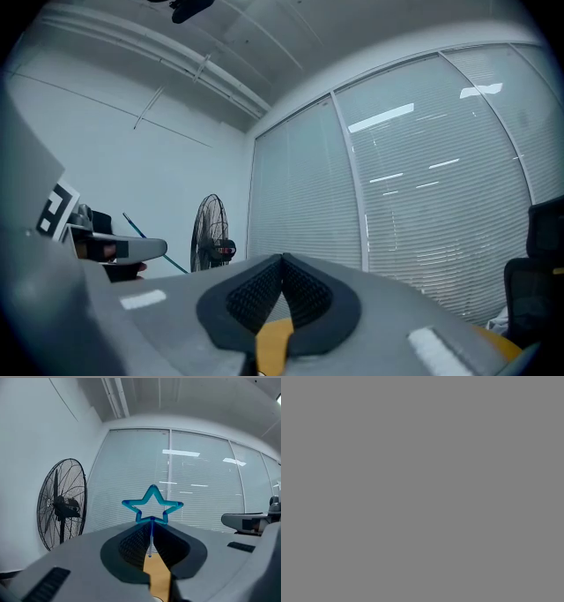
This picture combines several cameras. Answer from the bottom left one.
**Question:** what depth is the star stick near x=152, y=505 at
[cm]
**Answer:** 93.7 centimeters

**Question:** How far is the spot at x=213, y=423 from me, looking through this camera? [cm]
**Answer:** 100.2 centimeters

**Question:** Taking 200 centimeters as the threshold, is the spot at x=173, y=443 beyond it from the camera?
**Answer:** nope

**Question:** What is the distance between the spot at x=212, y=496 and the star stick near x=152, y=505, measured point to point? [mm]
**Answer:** 738 millimeters

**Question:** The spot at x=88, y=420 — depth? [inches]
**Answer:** 43.6 inches

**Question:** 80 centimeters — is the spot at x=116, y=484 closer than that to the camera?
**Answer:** nope

